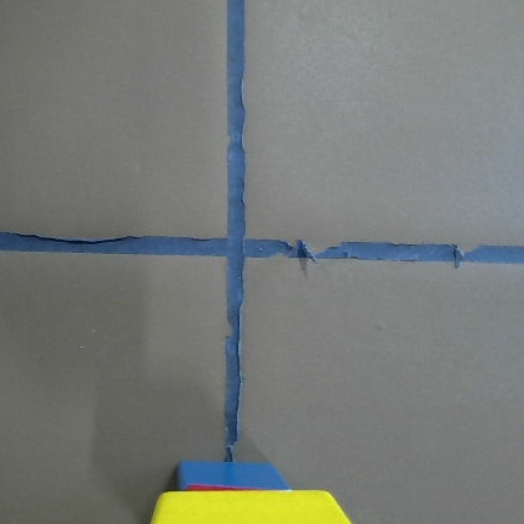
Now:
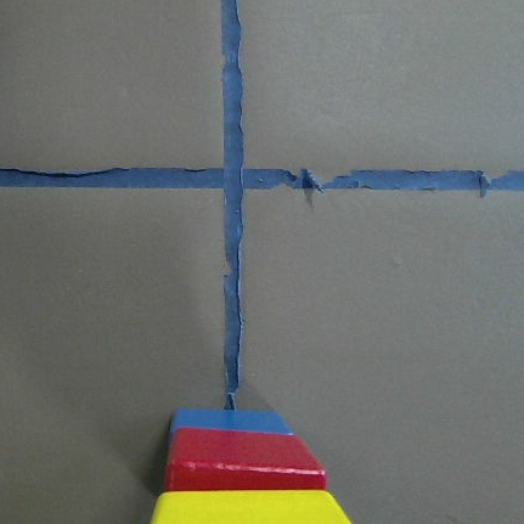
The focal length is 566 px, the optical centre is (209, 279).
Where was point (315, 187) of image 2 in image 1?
[309, 257]
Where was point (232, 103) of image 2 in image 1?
[235, 179]
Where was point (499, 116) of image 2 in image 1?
[471, 196]
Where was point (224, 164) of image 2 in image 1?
[227, 234]
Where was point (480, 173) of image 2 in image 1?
[455, 246]
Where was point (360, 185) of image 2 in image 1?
[349, 256]
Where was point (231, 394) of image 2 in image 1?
[230, 447]
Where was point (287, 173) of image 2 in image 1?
[284, 243]
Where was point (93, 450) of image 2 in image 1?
[102, 499]
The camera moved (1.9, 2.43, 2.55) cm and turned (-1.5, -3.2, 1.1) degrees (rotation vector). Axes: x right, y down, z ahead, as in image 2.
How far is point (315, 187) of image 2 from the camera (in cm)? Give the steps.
Match in image 1: (309, 257)
Lens distortion: small
Without the rotation = (309, 257) rotated by (1.5, 3.2, -1.1) degrees = (342, 240)
Disparity in y = 240 - 187 = 53 px
Pixels from centre = 240 - 279 = -39 px
Depth = (focal length · move down - pixels from centre · move ahead) / disparity = (566 · 2.43 - (-39) · 2.55) / 53 = (1375.38 - (-99.45)) / 53 = 1474.83 / 53 = 27.8 cm
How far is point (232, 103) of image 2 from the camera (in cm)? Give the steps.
Match in image 1: (235, 179)
Lens distortion: small
Without the rotation = (235, 179) rotated by (1.5, 3.2, -1.1) degrees = (265, 162)
Disparity in y = 162 - 103 = 59 px
Pixels from centre = 162 - 279 = -117 px
Depth = (focal length · move down - pixels from centre · move ahead) / disparity = (566 · 2.43 - (-117) · 2.55) / 59 = (1375.38 - (-298.35)) / 59 = 1673.73 / 59 = 28.4 cm
